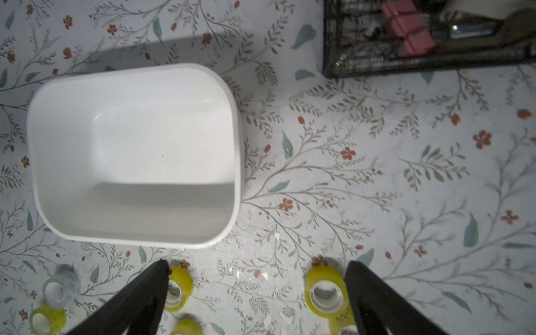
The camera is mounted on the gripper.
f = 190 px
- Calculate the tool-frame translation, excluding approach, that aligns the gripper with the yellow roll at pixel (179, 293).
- Left 11.7 centimeters, down 18.5 centimeters.
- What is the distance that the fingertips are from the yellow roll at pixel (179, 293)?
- Approx. 24.0 centimeters.
